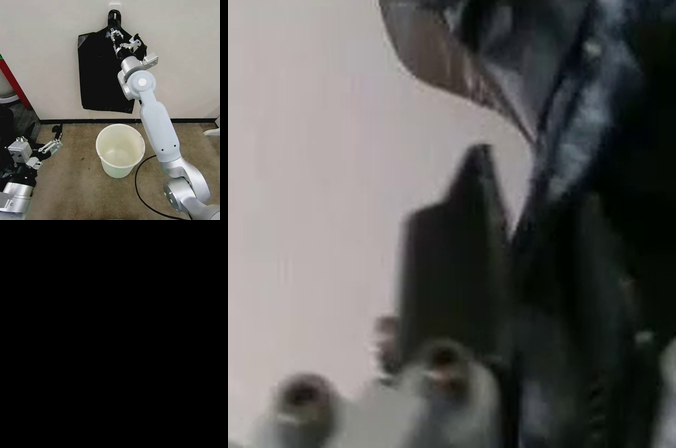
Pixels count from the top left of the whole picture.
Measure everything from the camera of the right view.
How far back from the lens is the point at (282,104) (inches)? Format: JSON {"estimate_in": 8.9}
I want to know how far the point at (282,104) is from the point at (556,205). (in inches) Format: JSON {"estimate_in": 5.2}
What's the depth to the point at (578,102) (inches)? Format: JSON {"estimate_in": 4.5}
am i right that the point at (241,26) is further from camera than the point at (563,67)
Format: JSON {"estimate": true}
How far away from the viewer does the point at (250,401) sit (inches)? Format: JSON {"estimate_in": 12.7}
Camera distance of the point at (463,257) (inches)? Format: JSON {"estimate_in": 4.3}
